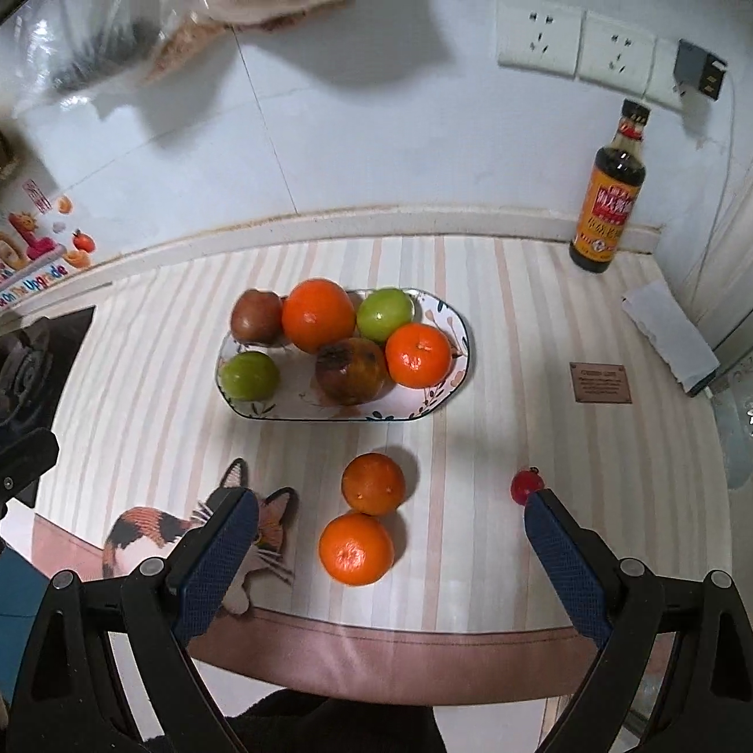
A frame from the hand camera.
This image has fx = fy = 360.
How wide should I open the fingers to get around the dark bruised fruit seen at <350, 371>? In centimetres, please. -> roughly 6.4 cm
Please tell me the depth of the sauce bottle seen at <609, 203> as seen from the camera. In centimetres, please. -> Roughly 31.0 cm.
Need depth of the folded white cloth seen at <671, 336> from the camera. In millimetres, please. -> About 342 mm.
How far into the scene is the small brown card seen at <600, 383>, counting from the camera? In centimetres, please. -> I'd estimate 34.4 cm.
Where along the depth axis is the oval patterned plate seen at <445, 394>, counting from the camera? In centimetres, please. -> It's roughly 32.6 cm from the lens.
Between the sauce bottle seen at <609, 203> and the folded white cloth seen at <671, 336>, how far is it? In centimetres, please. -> Just about 18.1 cm.
